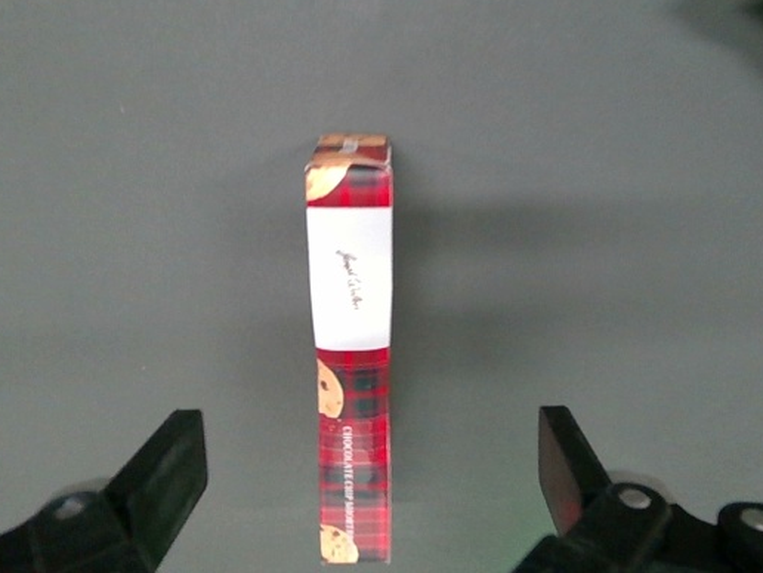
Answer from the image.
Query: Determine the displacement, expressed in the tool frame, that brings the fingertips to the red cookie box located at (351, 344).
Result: 1.7 cm to the left, 2.9 cm down, 12.6 cm forward.
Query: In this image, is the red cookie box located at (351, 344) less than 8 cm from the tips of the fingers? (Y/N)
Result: N.
